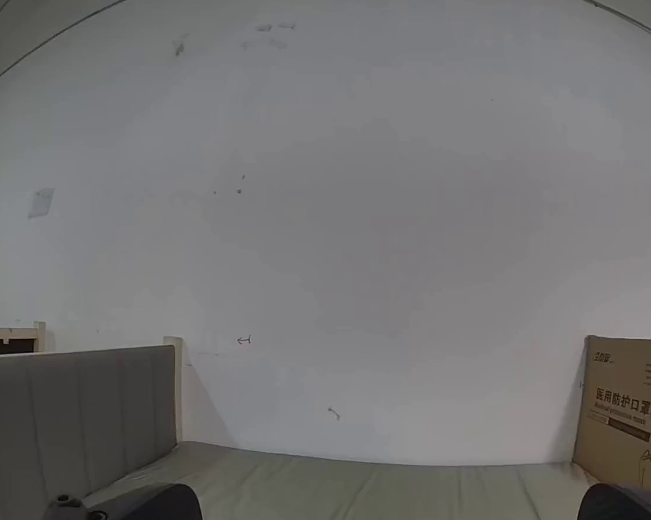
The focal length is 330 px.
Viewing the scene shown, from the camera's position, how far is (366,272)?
1.128m

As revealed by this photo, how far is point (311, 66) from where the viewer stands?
4.449ft

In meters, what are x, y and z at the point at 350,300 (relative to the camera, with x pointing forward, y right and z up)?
(1.116, 0.082, -0.134)

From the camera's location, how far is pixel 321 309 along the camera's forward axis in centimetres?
112.4

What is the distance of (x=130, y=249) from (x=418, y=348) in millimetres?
1221

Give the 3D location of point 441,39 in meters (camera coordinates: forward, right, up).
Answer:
(1.306, 0.467, 1.056)

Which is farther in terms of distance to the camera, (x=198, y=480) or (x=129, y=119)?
(x=129, y=119)

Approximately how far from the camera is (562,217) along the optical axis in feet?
3.475

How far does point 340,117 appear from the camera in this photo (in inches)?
50.04

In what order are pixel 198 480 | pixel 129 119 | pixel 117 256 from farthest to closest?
pixel 129 119
pixel 117 256
pixel 198 480

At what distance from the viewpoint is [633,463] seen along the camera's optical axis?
53.9cm

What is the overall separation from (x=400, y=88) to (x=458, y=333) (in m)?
1.003

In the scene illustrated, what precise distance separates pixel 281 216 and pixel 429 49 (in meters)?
1.002

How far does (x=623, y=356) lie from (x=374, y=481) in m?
0.892

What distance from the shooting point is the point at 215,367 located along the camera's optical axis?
1140mm

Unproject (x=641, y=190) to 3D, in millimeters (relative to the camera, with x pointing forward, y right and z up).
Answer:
(1013, 1334, 400)

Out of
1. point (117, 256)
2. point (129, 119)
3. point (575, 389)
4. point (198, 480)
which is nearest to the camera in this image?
point (198, 480)

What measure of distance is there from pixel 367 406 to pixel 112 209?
4.533 feet

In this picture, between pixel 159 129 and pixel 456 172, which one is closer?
pixel 456 172

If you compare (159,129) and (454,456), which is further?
(159,129)

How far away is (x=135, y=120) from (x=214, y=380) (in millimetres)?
1305

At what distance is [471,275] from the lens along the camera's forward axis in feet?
3.517

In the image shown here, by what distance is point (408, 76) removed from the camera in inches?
50.28
